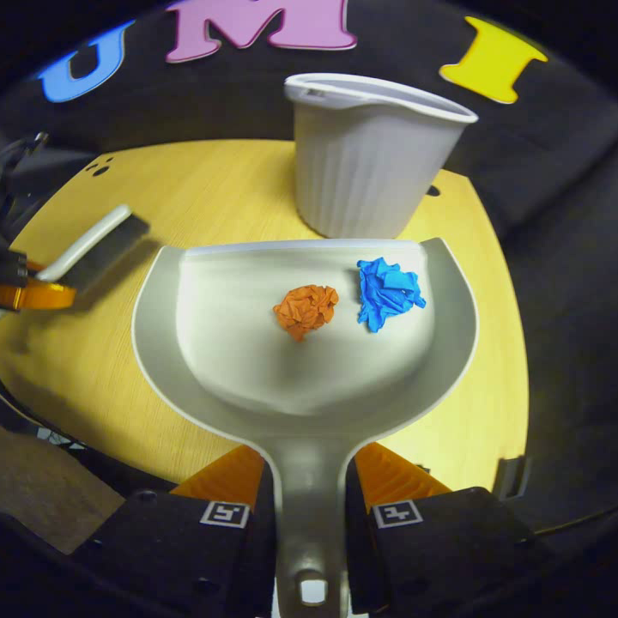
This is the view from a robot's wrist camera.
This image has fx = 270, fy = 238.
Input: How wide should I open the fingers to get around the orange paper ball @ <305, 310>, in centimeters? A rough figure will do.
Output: 5
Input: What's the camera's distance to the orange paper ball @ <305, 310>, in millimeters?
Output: 182
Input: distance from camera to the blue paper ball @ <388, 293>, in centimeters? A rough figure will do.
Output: 18
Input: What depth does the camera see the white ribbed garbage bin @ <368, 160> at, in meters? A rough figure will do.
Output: 0.19
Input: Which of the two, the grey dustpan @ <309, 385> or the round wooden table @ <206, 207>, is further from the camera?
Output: round wooden table
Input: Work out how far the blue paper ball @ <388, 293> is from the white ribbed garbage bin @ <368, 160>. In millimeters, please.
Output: 134
